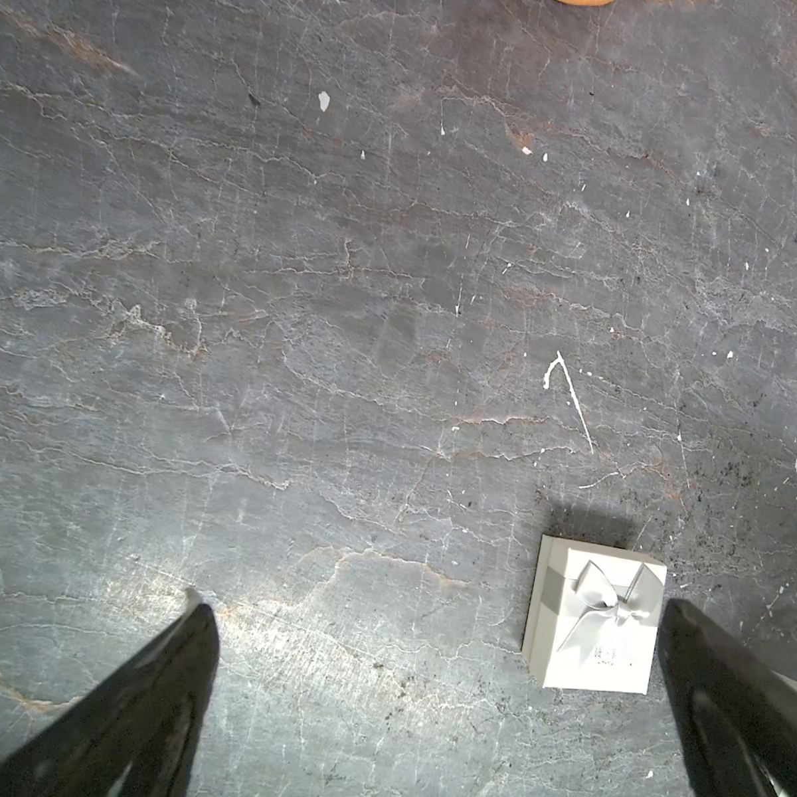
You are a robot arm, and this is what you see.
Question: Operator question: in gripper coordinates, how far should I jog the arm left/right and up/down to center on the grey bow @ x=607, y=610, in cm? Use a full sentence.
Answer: The in-plane displacement from the gripper axis to the grey bow @ x=607, y=610 amounts to 9.9 centimeters to the right and 14.3 centimeters down.

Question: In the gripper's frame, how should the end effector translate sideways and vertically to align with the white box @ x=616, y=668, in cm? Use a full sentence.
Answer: In the gripper's frame, pointing the fingers straight at the white box @ x=616, y=668 calls for a shift of 10.5 centimeters to the right and 17.6 centimeters down.

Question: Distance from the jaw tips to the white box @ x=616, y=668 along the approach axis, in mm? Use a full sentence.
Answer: Ignoring sideways offset, the white box @ x=616, y=668 is ahead of the fingertips along the tool axis by 103 millimeters.

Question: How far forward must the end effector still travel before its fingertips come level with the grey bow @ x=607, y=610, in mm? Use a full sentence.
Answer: The forward offset of the grey bow @ x=607, y=610 from the gripper's fingertips along the tool axis is 115 millimeters.

